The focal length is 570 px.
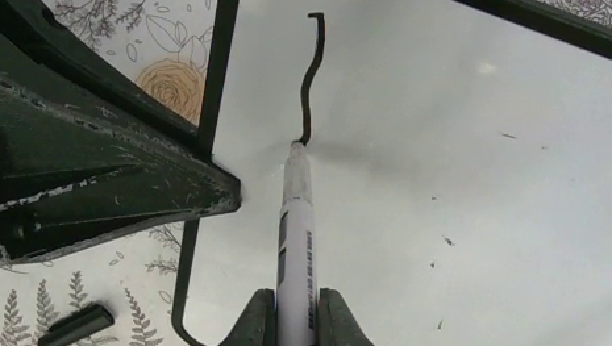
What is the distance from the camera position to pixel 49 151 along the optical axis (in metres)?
0.178

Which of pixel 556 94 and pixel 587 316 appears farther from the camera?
pixel 587 316

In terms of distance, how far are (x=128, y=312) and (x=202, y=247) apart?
108mm

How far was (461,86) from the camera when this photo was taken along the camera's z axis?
155mm

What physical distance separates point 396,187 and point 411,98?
0.033 meters

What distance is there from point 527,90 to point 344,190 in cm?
6.4

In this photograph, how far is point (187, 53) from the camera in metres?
0.315

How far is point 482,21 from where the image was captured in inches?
5.63

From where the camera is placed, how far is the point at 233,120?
17.8cm

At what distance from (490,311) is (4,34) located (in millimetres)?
189

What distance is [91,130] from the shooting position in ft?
0.577

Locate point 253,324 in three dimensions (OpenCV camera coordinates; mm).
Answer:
(-11, 30, 111)

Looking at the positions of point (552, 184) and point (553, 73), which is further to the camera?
point (552, 184)

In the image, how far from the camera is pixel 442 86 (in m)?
0.156

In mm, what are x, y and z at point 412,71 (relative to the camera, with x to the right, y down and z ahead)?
(28, -27, 155)

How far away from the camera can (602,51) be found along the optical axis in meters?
0.142

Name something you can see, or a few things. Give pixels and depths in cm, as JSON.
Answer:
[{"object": "white marker", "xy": [295, 226], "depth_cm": 14.9}, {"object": "black marker cap", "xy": [70, 329], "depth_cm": 29.8}]

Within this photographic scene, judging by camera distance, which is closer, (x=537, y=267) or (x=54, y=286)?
(x=537, y=267)
